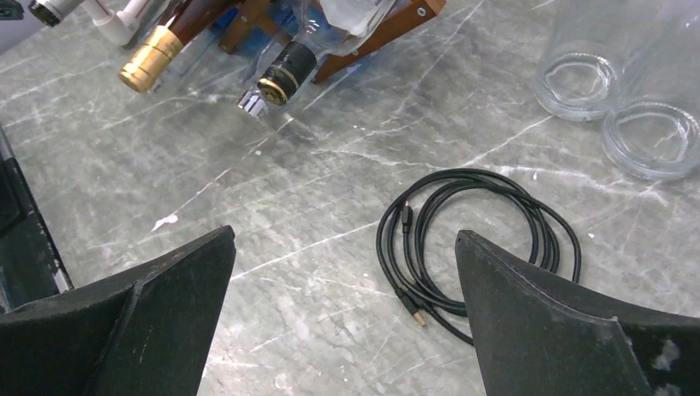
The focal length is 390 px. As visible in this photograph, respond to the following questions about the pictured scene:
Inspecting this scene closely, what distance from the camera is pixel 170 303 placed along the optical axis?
10.1 centimetres

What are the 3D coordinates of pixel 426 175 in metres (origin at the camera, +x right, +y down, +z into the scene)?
(0.084, -0.025, 0.418)

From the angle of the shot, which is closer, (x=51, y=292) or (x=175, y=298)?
(x=175, y=298)

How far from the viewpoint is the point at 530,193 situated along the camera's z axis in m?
0.39

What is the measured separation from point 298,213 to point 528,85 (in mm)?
305

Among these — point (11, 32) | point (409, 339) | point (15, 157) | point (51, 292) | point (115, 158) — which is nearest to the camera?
point (409, 339)

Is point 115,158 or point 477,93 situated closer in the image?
point 477,93

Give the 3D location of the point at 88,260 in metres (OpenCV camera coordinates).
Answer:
(-0.303, 0.072, 0.451)

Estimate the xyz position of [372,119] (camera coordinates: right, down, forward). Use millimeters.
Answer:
(27, -95, 462)

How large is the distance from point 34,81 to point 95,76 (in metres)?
0.11

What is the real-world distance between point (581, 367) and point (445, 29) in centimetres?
51.4

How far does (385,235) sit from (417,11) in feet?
0.69

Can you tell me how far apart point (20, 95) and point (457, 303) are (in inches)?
28.00

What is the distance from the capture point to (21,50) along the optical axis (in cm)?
65.5

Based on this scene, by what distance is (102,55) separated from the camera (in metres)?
0.61

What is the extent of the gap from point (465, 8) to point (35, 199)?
623 mm

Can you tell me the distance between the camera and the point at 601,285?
0.34 meters

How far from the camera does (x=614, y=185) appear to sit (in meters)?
0.38

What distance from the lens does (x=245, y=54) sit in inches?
21.68

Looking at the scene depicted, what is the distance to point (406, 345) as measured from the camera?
13.77 inches

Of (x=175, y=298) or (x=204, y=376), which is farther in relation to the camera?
(x=204, y=376)

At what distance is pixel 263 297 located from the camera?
0.39 metres

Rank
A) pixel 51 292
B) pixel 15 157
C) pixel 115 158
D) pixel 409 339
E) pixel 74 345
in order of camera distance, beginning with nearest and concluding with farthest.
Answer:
1. pixel 74 345
2. pixel 409 339
3. pixel 51 292
4. pixel 115 158
5. pixel 15 157
